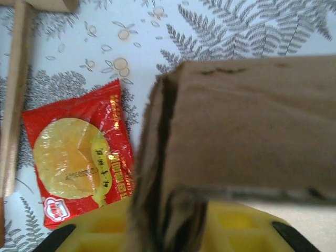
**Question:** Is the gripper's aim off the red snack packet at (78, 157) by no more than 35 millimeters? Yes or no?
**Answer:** No

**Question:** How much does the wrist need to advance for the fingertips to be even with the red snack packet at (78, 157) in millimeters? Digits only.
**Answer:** 56

